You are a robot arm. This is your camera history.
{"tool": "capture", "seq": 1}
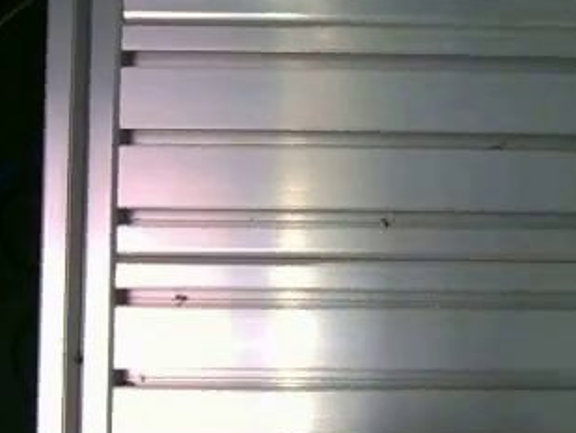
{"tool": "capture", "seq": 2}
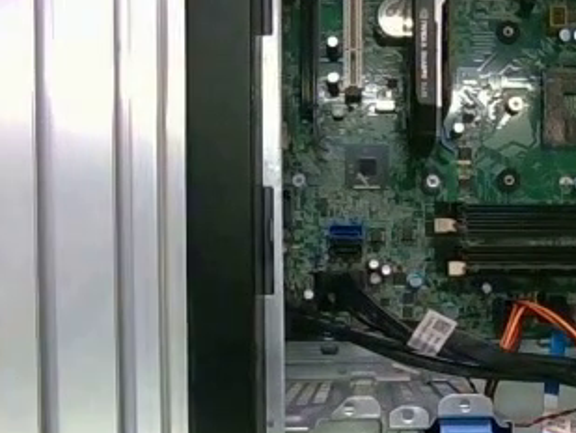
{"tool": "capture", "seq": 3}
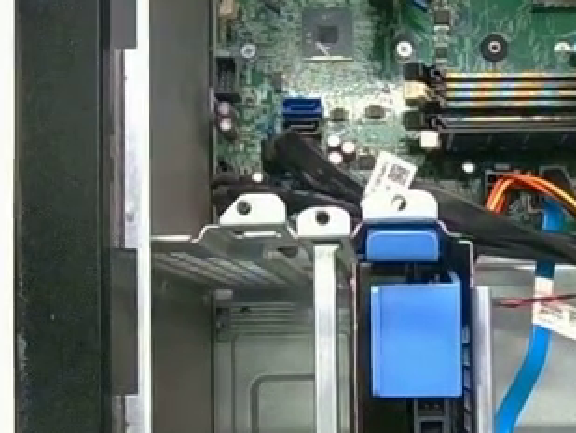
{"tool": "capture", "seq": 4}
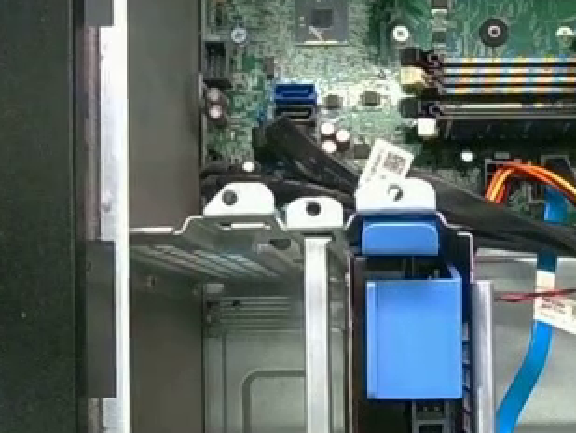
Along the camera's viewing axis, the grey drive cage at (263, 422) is 309 millimetres out.
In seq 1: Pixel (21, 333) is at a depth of 1239 millimetres.
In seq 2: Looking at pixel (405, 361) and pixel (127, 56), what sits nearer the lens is pixel (405, 361).
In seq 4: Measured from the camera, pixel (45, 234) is 155 millimetres away.
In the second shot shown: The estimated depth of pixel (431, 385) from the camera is 294 millimetres.
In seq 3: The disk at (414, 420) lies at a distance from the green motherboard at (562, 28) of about 217 millimetres.
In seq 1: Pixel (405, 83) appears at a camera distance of 380 millimetres.
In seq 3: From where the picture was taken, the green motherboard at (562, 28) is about 318 millimetres away.
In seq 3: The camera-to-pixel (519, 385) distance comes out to 246 millimetres.
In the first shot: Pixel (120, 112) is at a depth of 397 millimetres.
